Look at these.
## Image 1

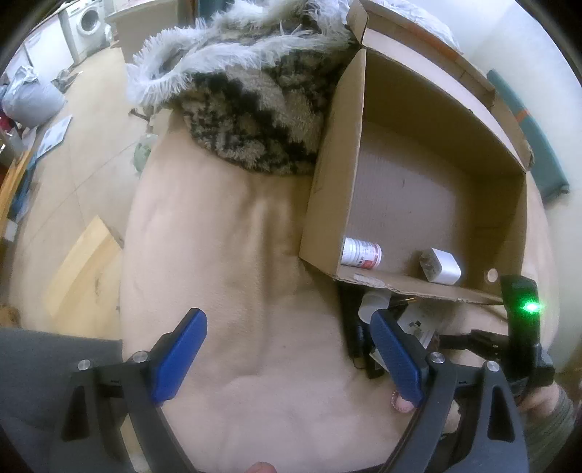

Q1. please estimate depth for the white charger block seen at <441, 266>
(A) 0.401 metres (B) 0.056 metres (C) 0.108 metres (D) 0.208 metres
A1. D

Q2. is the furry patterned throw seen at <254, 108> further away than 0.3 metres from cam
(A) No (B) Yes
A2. A

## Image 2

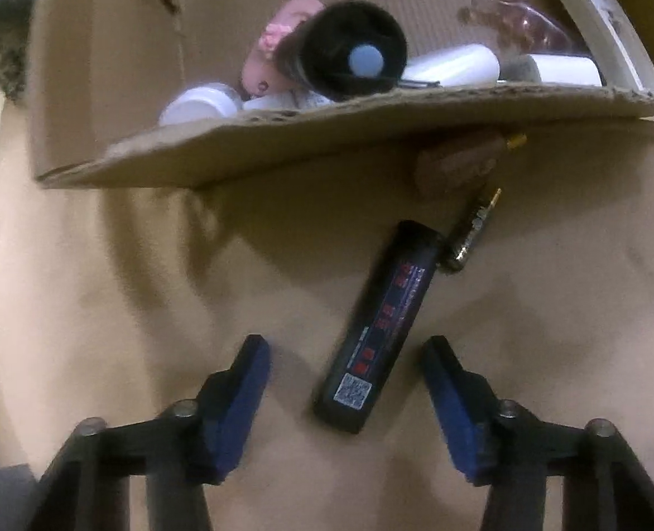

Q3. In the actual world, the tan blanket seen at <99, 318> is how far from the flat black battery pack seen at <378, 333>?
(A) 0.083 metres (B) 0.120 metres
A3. B

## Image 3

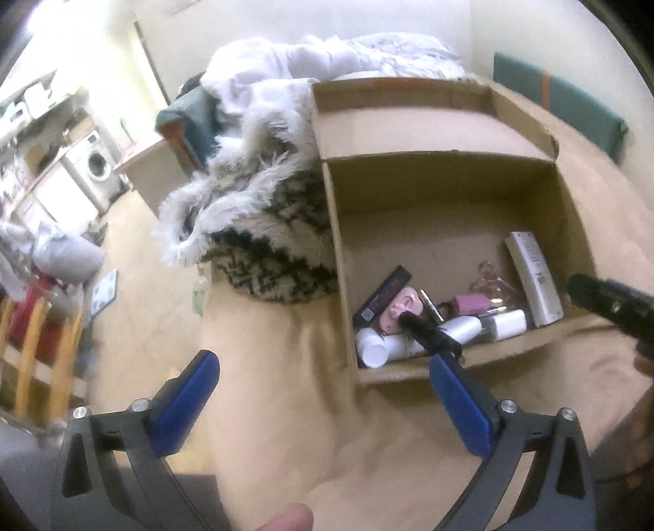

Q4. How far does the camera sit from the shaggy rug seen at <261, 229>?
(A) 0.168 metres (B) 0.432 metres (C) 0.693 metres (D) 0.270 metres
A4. D

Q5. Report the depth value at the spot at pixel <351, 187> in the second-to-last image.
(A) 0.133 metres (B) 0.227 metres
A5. A

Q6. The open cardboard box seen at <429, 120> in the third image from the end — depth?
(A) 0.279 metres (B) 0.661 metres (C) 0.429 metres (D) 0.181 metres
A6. D

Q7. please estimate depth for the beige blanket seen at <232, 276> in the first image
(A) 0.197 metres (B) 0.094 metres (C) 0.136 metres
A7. A

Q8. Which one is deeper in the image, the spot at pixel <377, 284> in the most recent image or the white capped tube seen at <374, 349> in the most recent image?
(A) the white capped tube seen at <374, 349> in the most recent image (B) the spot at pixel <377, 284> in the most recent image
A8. B

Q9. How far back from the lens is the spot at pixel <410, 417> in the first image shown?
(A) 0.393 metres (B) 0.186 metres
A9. B

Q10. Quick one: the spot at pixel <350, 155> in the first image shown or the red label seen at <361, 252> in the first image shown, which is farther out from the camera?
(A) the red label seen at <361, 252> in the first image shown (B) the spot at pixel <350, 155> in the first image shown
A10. A

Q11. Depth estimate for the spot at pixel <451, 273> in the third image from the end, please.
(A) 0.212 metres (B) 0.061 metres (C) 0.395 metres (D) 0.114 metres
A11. A

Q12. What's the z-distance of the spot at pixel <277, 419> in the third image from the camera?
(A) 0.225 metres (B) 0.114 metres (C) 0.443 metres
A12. A

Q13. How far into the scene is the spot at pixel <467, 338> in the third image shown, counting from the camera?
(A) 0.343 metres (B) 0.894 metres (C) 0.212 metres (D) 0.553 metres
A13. C

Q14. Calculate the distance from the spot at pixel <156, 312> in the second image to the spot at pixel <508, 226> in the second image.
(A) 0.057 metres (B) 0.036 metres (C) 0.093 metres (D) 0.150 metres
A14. D

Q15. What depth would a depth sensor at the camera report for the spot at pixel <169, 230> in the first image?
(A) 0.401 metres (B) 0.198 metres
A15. B

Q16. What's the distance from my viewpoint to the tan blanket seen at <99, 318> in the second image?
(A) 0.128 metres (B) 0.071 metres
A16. A

